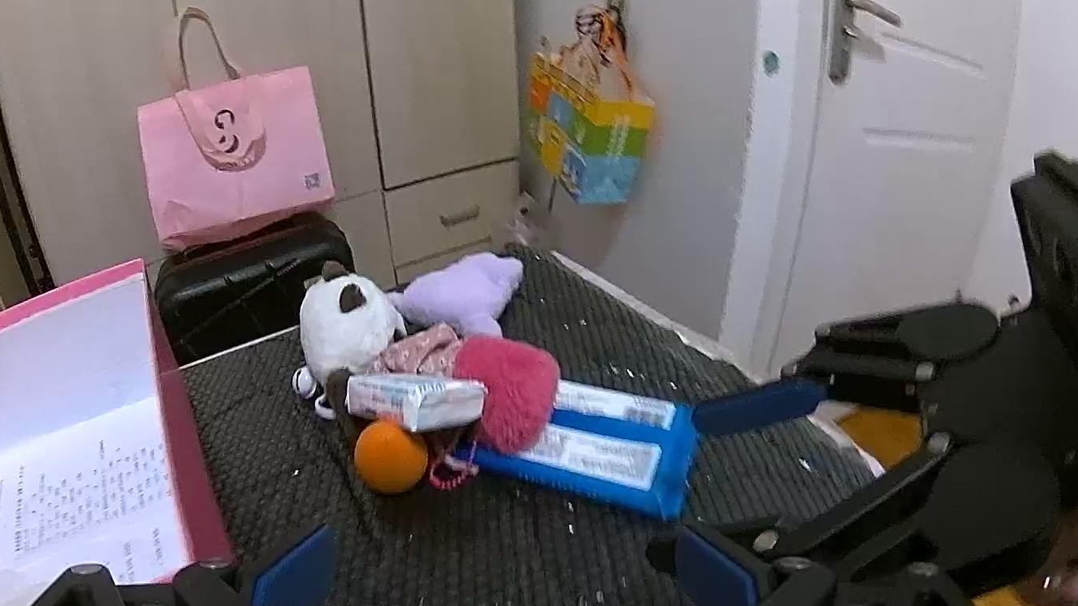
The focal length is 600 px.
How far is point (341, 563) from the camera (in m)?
0.291
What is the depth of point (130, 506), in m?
0.311
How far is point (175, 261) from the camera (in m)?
0.940
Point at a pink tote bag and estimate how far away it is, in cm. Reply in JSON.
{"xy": [233, 155], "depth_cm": 86.9}
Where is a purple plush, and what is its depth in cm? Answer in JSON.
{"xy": [462, 295], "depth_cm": 43.1}
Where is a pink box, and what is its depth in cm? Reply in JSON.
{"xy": [33, 446], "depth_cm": 34.8}
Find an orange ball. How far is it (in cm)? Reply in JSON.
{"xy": [392, 457], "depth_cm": 30.2}
